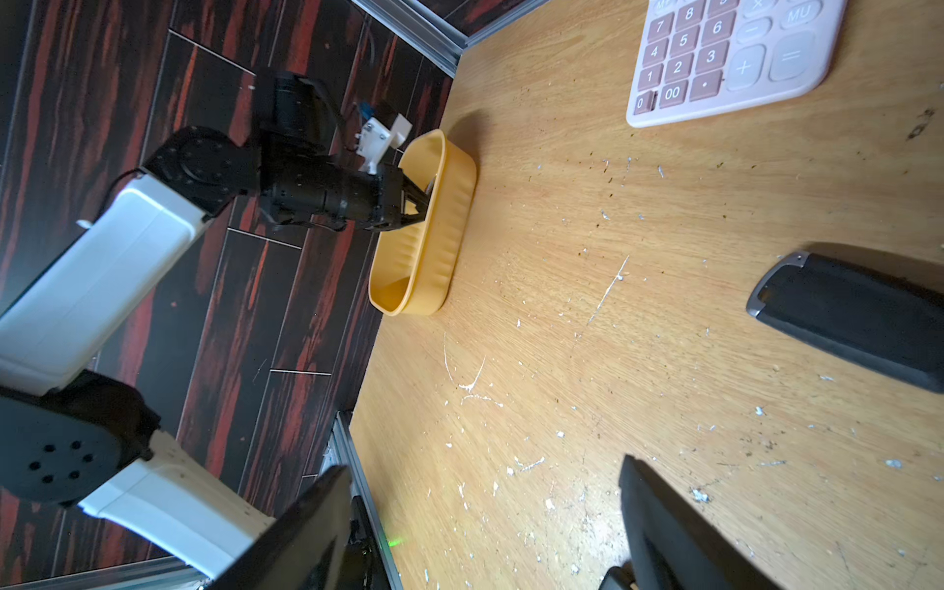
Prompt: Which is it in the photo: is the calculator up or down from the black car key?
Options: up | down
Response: up

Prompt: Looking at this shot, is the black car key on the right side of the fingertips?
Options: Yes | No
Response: Yes

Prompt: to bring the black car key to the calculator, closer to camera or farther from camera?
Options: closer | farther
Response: farther

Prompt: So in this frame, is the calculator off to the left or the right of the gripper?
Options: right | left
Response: right

